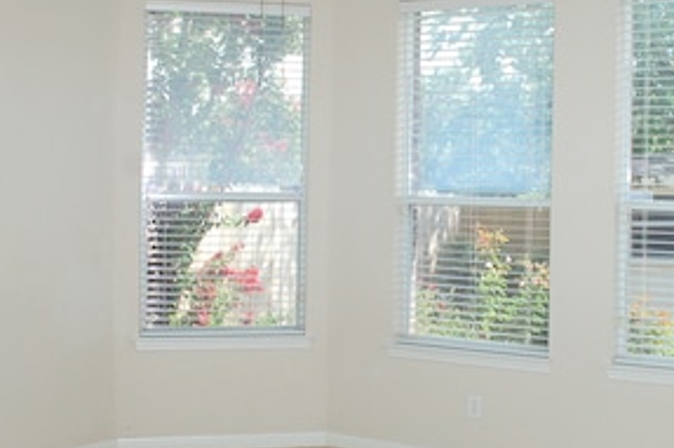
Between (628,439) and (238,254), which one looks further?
(238,254)

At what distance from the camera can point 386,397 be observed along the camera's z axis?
482 centimetres

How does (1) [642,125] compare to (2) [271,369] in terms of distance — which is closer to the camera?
(1) [642,125]

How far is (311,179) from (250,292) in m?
0.68

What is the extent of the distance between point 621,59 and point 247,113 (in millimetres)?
1967

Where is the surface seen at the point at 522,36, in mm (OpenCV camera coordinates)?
(922, -934, 4420)

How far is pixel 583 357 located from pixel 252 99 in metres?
2.16

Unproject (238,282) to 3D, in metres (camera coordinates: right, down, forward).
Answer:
(-0.51, 0.31, 4.99)

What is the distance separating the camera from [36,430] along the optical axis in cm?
466

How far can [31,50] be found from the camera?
4557 millimetres

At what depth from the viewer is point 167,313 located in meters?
4.99

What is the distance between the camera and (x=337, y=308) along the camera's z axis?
4940 millimetres

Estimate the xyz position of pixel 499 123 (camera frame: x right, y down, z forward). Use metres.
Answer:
(0.81, -0.51, 4.50)

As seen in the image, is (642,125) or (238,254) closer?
(642,125)

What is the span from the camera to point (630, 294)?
421 cm

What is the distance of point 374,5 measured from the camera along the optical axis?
188 inches

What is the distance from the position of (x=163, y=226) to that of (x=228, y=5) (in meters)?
1.22

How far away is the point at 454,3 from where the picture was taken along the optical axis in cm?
457

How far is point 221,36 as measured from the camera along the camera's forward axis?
16.0ft

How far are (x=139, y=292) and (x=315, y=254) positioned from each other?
931mm

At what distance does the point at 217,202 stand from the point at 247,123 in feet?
1.48
